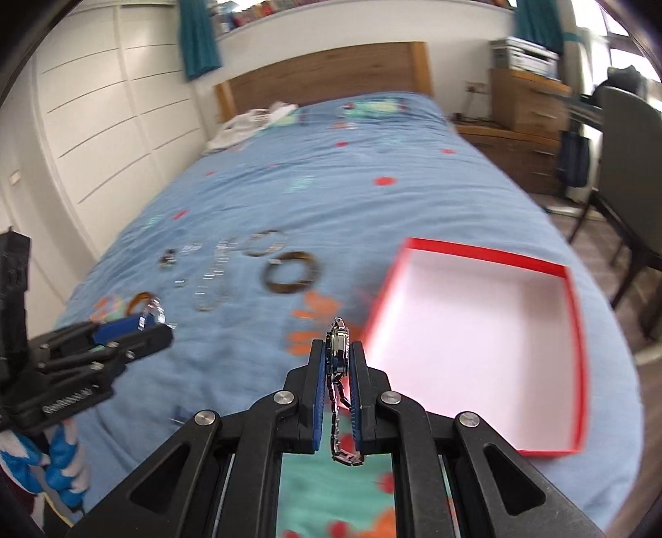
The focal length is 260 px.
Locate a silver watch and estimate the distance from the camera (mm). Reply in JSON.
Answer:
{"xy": [339, 333], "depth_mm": 111}

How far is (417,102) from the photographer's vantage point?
108.9 cm

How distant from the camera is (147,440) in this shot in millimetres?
198

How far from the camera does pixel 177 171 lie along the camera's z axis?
4.868ft

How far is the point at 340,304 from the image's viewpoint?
0.29 m

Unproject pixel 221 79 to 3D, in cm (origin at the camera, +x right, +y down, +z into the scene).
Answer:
(-90.8, -160.6, 138.3)

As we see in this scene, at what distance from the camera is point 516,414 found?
15.8 cm

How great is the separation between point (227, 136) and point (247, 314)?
1.50m

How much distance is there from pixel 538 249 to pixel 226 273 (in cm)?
46.8

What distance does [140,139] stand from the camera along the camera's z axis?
1.08 meters

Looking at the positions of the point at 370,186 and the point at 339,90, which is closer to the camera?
the point at 370,186

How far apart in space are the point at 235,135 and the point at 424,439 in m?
1.66

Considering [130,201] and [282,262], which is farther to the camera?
[130,201]

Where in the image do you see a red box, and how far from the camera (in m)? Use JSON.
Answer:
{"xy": [488, 250], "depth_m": 0.254}

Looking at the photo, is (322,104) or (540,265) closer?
(540,265)

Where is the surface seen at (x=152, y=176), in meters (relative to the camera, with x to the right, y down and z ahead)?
(-1.213, -0.700, 1.247)

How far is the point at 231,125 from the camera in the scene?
1.34 metres

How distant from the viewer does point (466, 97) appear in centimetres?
128.5

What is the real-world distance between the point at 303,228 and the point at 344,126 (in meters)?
0.86
